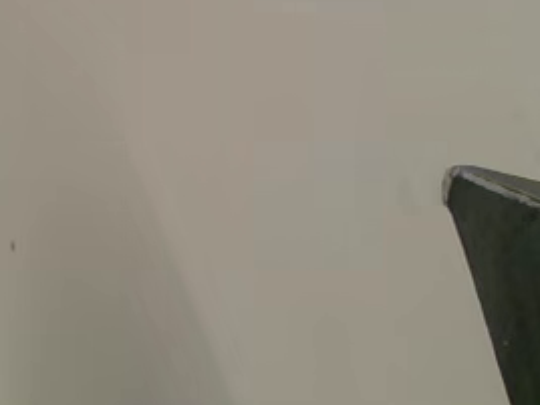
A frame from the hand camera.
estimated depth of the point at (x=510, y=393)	3.8 inches
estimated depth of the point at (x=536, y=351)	3.5 inches
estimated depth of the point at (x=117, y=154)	6.3 inches
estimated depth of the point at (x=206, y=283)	6.2 inches
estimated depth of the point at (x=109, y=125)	6.3 inches
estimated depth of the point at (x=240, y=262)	6.3 inches
